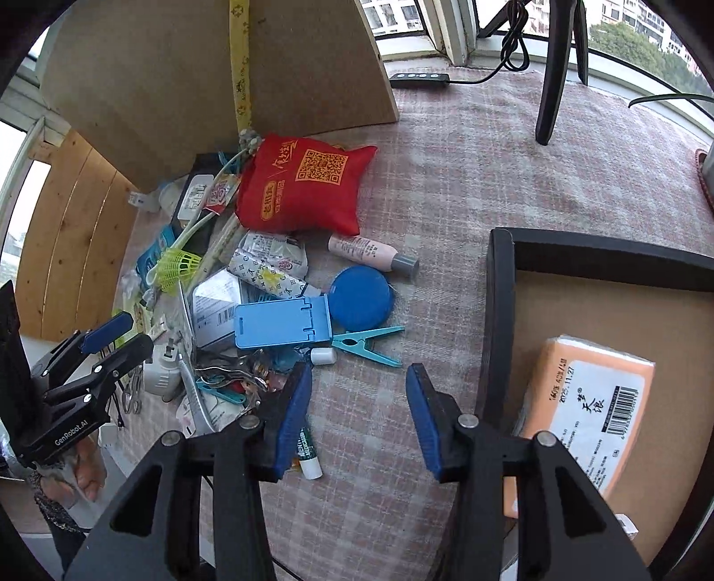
Camera distance of the spot at (303, 215)?
The z-distance from the camera to the spot at (303, 215) is 199 mm.
Estimate the camera's range to the spot at (148, 225).
The distance from the camera to the spot at (148, 225) is 391 mm.
how far is the spot at (168, 210) from the spot at (303, 215) in real life
Measured point to point, the spot at (303, 215) and the spot at (168, 210) are 272 mm apart.
Farther one, the spot at (325, 182) or the spot at (168, 210)?
Depth comparison of the spot at (325, 182) and the spot at (168, 210): the farther is the spot at (168, 210).
